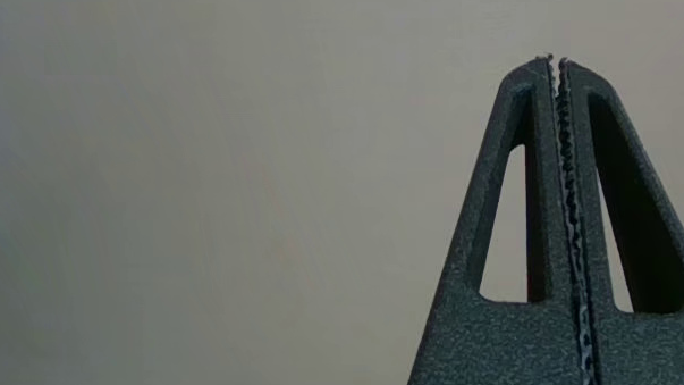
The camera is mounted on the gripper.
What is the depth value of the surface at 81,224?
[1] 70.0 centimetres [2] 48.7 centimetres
[1] 70.0 centimetres
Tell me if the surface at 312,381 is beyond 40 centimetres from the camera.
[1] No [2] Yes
[2] Yes
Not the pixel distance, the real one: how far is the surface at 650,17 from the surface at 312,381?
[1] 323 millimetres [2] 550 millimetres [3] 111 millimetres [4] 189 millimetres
[2] 550 millimetres
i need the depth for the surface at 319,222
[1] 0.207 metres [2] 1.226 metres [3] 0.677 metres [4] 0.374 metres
[3] 0.677 metres
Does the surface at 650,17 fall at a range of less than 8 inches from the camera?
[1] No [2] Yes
[1] No
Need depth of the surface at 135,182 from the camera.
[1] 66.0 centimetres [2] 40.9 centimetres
[1] 66.0 centimetres
